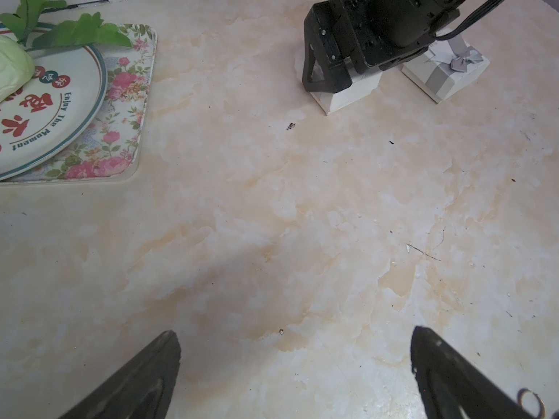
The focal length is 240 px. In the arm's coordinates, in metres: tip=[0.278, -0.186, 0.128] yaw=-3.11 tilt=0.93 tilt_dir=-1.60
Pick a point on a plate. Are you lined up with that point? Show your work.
Plate: at (42, 116)
Spot straight below the gripper: (282, 339)
Offset right in the image ≈ -0.251 m
Offset up in the image ≈ 0.194 m
Image right, in the arm's axes = (cos(yaw), sin(yaw)) = (cos(-3.11), sin(-3.11)) = (-1.000, -0.032)
Image up, in the arm's axes = (-sin(yaw), cos(yaw)) = (0.032, -1.000)
Move = offset right × image right + offset up × image up = -0.251 × (-1.000, -0.032) + 0.194 × (0.032, -1.000) = (0.257, -0.186) m
Goal = tip + move = (0.278, -0.186) + (0.257, -0.186) = (0.535, -0.372) m
Distance to move = √(0.257² + (-0.186)²) = 0.317 m
Lined up (within 0.02 m)? 0.317 ≥ 0.02, so no
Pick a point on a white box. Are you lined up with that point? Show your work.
White box: at (428, 70)
Spot straight below the gripper: (282, 339)
Offset right in the image ≈ 0.181 m
Offset up in the image ≈ 0.284 m
Image right, in the arm's axes = (cos(yaw), sin(yaw)) = (cos(-3.11), sin(-3.11)) = (-1.000, -0.032)
Image up, in the arm's axes = (-sin(yaw), cos(yaw)) = (0.032, -1.000)
Move = offset right × image right + offset up × image up = 0.181 × (-1.000, -0.032) + 0.284 × (0.032, -1.000) = (-0.172, -0.290) m
Goal = tip + move = (0.278, -0.186) + (-0.172, -0.290) = (0.106, -0.476) m
Distance to move = √((-0.172)² + (-0.290)²) = 0.337 m
Lined up (within 0.02 m)? 0.337 ≥ 0.02, so no
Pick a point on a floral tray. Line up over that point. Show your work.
Floral tray: at (100, 156)
Spot straight below the gripper: (282, 339)
Offset right in the image ≈ -0.188 m
Offset up in the image ≈ 0.158 m
Image right, in the arm's axes = (cos(yaw), sin(yaw)) = (cos(-3.11), sin(-3.11)) = (-1.000, -0.032)
Image up, in the arm's axes = (-sin(yaw), cos(yaw)) = (0.032, -1.000)
Move = offset right × image right + offset up × image up = -0.188 × (-1.000, -0.032) + 0.158 × (0.032, -1.000) = (0.193, -0.152) m
Goal = tip + move = (0.278, -0.186) + (0.193, -0.152) = (0.471, -0.338) m
Distance to move = √(0.193² + (-0.152)²) = 0.246 m
Lined up to begin with (within 0.02 m)? 0.246 ≥ 0.02, so no
